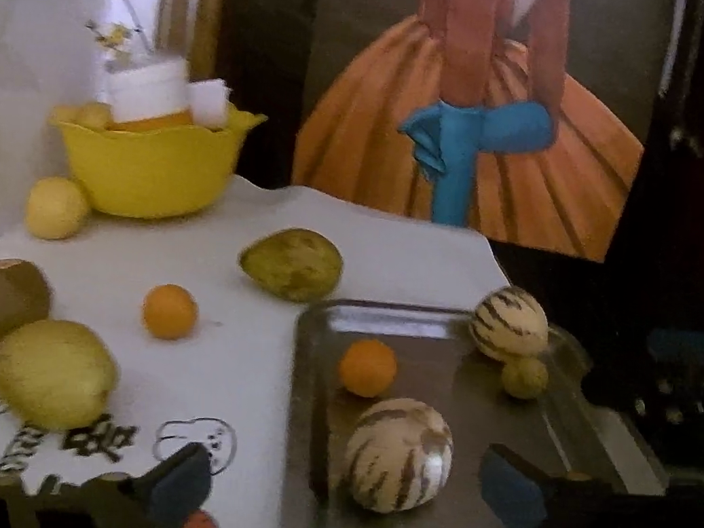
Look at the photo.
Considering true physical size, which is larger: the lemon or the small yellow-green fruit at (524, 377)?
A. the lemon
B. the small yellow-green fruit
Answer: A
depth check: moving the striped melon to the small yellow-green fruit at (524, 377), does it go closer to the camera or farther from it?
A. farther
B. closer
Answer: A
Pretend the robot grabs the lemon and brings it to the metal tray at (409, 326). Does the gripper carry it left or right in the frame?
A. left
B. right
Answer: B
